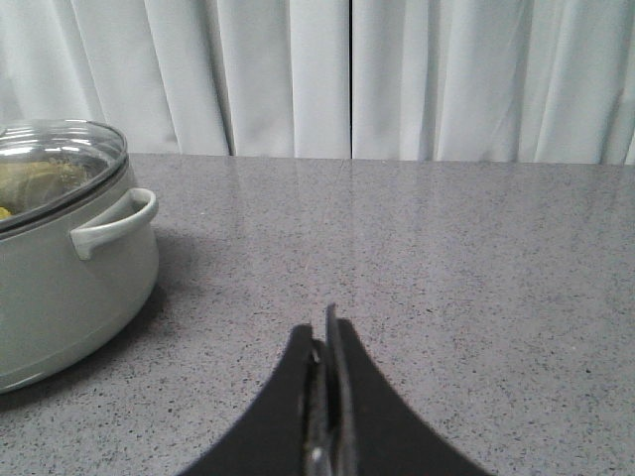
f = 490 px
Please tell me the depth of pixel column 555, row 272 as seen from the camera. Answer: 47.8 cm
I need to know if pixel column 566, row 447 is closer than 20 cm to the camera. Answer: nope
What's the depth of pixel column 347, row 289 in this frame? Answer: 46.7 cm
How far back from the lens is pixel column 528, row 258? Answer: 50.1 cm
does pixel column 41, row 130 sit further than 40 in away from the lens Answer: nope
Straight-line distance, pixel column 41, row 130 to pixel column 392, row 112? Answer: 45.3 cm
